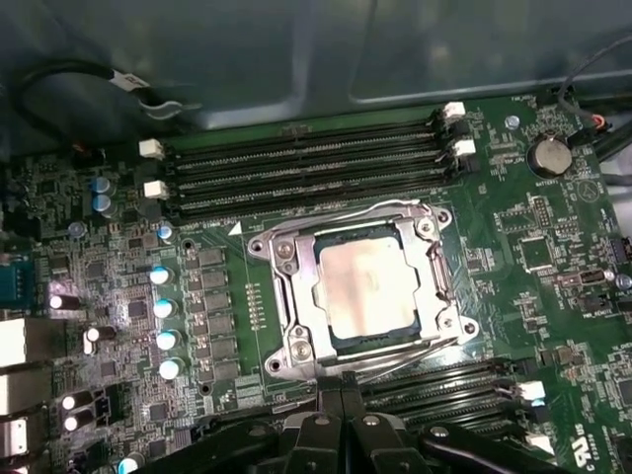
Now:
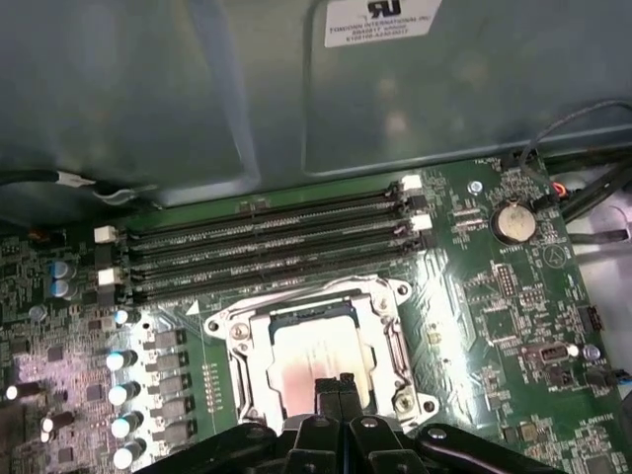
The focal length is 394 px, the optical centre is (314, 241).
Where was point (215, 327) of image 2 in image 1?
[258, 247]
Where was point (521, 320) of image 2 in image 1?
[557, 250]
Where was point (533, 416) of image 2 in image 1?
[569, 340]
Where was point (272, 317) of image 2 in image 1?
[316, 237]
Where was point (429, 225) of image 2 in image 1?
[473, 150]
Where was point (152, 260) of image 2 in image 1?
[195, 179]
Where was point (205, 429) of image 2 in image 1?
[249, 346]
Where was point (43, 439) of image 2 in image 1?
[86, 351]
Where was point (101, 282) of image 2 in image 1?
[147, 195]
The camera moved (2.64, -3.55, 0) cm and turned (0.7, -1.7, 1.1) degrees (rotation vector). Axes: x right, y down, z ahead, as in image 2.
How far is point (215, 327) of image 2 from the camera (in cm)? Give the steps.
In image 1: (258, 247)
Lens distortion: small
With the camera's turn undone = (258, 247) rotated by (-0.7, 1.7, -1.1) degrees = (270, 253)
Disparity in y = 253 - 327 = -74 px
Pixels from centre = 253 - 241 = 12 px
Depth = (focal length · move down - pixels from centre · move ahead) / disparity = (394 · (-3.55) - 12 · 0) / (-74) = (-1398.7 - 0) / (-74) = -1398.7 / (-74) = 18.9 cm
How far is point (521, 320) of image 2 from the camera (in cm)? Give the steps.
In image 1: (557, 250)
Lens distortion: small
With the camera's turn undone = (557, 250) rotated by (-0.7, 1.7, -1.1) degrees = (574, 250)
Disparity in y = 250 - 320 = -70 px
Pixels from centre = 250 - 241 = 9 px
Depth = (focal length · move down - pixels from centre · move ahead) / disparity = (394 · (-3.55) - 9 · 0) / (-70) = (-1398.7 - 0) / (-70) = -1398.7 / (-70) = 20.0 cm
